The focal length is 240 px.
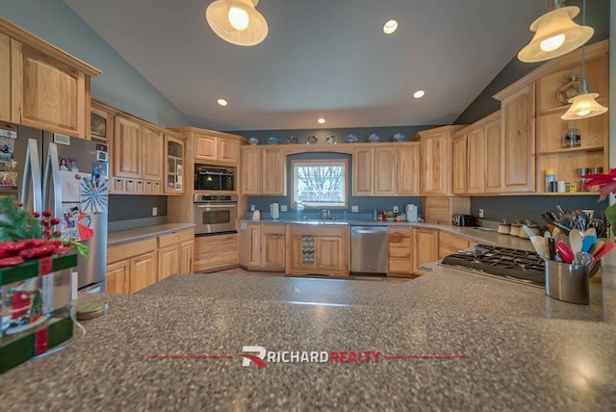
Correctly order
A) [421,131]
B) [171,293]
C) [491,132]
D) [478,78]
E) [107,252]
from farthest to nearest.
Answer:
[421,131], [478,78], [491,132], [107,252], [171,293]

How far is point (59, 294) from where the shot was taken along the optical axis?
49cm

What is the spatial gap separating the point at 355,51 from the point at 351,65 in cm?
22

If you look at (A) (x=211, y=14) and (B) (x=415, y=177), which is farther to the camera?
(B) (x=415, y=177)

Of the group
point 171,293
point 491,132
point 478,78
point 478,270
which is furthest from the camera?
point 478,78

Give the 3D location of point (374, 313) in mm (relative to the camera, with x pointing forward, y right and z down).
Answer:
(600, 169, 271)

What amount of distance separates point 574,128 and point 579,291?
1885 mm

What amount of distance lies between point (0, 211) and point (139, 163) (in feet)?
9.73

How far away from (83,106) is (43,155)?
2.01ft

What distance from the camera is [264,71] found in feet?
10.9

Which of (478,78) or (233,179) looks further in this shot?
(233,179)

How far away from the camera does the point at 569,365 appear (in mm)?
403

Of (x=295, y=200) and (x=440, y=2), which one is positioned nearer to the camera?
(x=440, y=2)

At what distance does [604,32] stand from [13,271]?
368 centimetres

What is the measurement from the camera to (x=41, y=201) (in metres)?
1.57

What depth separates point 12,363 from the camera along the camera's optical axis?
1.29 feet

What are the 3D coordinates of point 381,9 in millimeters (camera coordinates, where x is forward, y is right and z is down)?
(2467, 765, -2045)

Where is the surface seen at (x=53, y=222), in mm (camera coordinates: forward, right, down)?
(560, -600, 40)

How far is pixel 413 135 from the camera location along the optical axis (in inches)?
171

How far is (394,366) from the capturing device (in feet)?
1.35

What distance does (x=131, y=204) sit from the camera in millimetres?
3230

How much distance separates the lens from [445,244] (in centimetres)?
328

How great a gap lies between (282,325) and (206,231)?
12.2 ft
